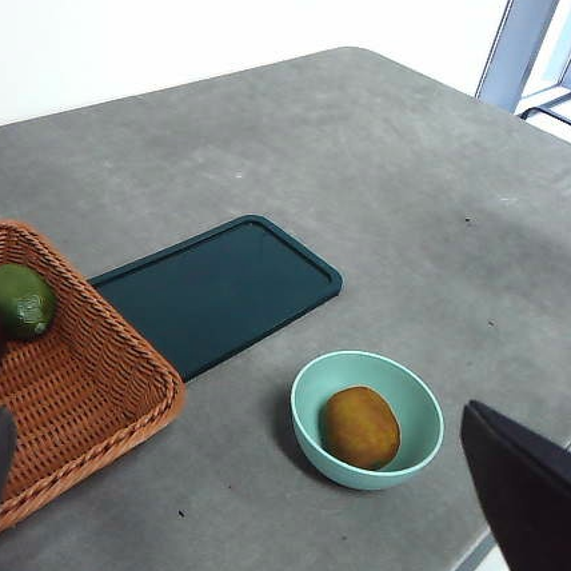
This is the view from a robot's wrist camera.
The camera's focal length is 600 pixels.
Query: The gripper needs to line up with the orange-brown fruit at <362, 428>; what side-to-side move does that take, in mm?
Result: Right by 94 millimetres
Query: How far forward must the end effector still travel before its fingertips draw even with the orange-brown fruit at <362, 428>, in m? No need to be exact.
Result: Around 0.30 metres
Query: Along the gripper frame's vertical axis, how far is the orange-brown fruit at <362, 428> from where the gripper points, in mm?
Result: Down by 209 millimetres
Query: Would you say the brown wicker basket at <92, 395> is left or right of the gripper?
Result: Left
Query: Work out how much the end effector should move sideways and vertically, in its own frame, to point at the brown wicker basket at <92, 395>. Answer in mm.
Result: Left by 127 millimetres and down by 205 millimetres
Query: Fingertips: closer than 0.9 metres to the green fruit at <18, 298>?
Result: Yes
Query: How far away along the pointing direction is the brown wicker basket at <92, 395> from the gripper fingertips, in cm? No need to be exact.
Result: Around 34 centimetres
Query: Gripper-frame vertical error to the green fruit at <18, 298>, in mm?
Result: Down by 130 millimetres
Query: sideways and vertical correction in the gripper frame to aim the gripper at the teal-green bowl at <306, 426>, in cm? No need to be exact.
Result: Right by 5 centimetres and down by 22 centimetres
